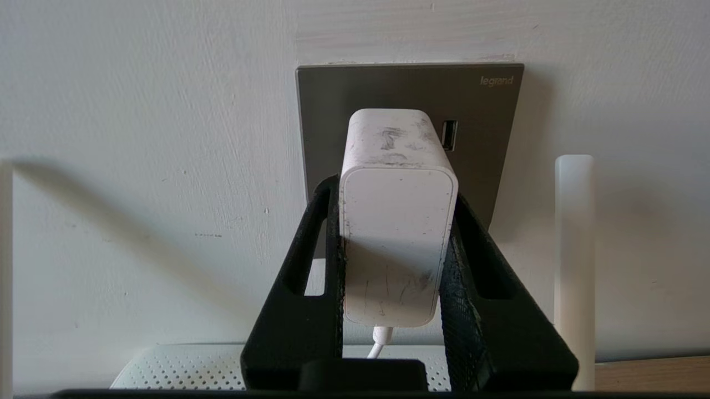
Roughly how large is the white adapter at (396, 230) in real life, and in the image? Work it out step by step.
True size ≈ 7.0 cm
Edges: (392, 326), (402, 109)
Size in the image = √((402 - 392)² + (326 - 109)²) = 217 px
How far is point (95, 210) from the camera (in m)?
0.165
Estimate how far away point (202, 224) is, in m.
0.171
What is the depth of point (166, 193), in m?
0.163
